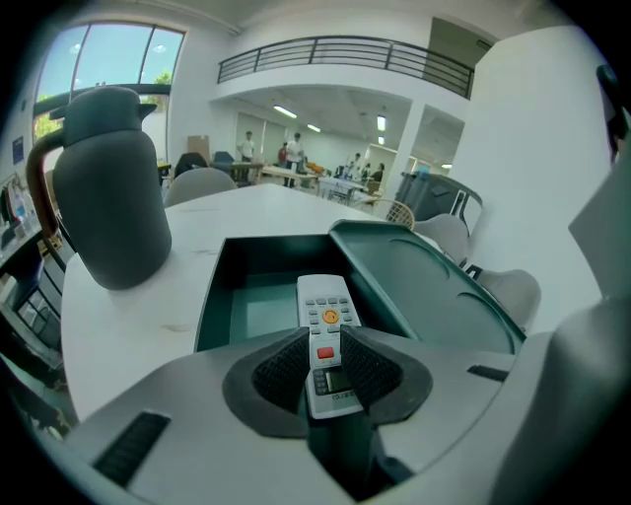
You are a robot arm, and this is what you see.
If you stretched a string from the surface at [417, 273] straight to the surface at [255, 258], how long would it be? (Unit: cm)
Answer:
18.4 centimetres.
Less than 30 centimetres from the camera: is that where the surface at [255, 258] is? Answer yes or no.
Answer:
Yes.
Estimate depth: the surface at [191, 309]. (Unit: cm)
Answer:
12.6 centimetres.
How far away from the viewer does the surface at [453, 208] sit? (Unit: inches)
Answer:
38.4 inches.
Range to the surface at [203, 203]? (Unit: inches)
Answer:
13.0 inches.
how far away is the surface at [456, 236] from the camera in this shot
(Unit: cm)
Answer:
88.3 centimetres.
